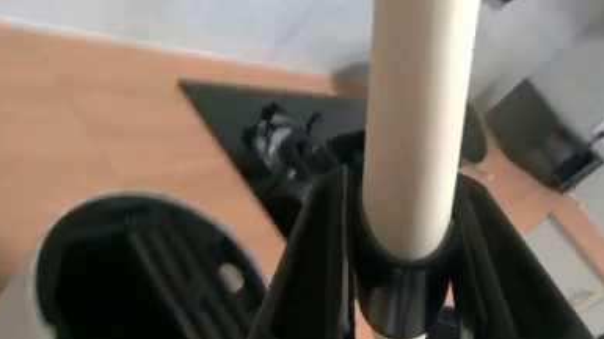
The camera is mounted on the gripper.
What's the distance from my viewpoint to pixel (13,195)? Approx. 50.6 centimeters
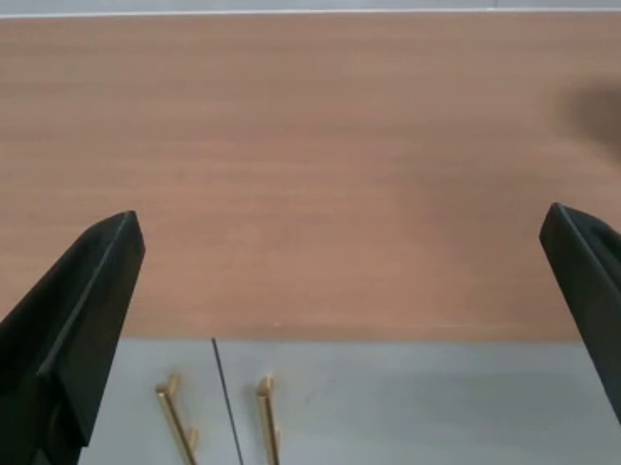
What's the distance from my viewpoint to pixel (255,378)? Approx. 44.3 centimeters
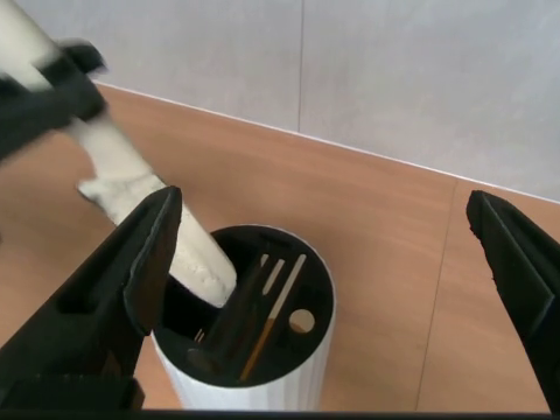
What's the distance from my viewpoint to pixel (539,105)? Approx. 57.1 centimeters
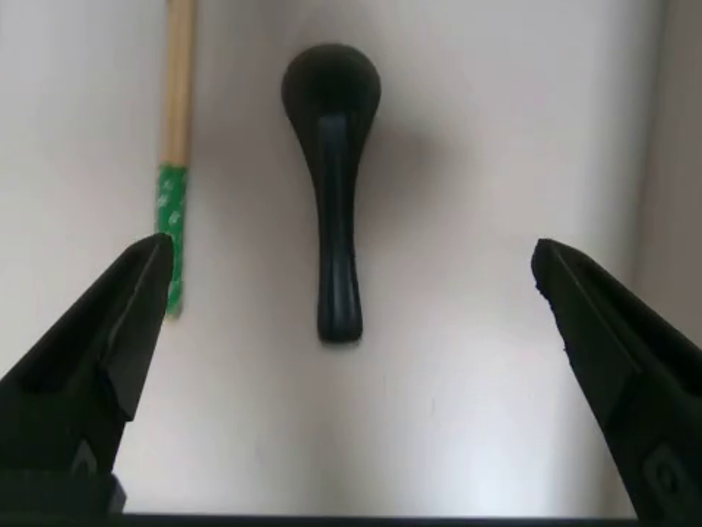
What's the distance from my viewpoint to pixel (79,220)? Approx. 22.5 centimeters
